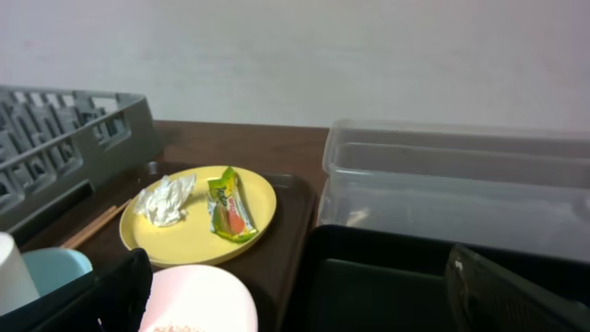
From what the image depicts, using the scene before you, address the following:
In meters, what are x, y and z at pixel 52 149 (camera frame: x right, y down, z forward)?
(-0.291, -0.018, 0.359)

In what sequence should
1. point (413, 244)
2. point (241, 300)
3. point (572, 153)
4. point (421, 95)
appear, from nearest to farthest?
point (241, 300)
point (413, 244)
point (572, 153)
point (421, 95)

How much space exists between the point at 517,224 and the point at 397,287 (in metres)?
0.18

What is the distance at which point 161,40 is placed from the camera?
1.922 ft

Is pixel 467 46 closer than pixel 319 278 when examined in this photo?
No

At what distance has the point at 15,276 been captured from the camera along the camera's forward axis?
22.2 cm

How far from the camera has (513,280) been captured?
6.9 centimetres

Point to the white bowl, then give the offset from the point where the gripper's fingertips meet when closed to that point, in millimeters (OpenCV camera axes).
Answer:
(198, 300), offset (-78, 79, 155)

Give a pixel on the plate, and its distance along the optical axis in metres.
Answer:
(185,241), 0.341 metres

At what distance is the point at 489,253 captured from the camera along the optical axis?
275mm

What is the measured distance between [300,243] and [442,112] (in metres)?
0.40

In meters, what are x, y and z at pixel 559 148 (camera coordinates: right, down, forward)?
(0.307, -0.018, 0.340)

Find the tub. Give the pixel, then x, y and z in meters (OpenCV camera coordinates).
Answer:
(461, 185), at (0.202, 0.025, 0.355)

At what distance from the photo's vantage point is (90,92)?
53.2 centimetres

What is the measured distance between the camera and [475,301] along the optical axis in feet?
0.27

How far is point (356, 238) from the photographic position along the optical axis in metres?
0.30

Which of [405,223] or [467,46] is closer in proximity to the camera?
[405,223]

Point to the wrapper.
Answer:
[229, 207]

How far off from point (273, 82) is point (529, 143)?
421 mm

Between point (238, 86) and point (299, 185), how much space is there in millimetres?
287

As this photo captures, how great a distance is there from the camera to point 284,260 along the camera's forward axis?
0.32m
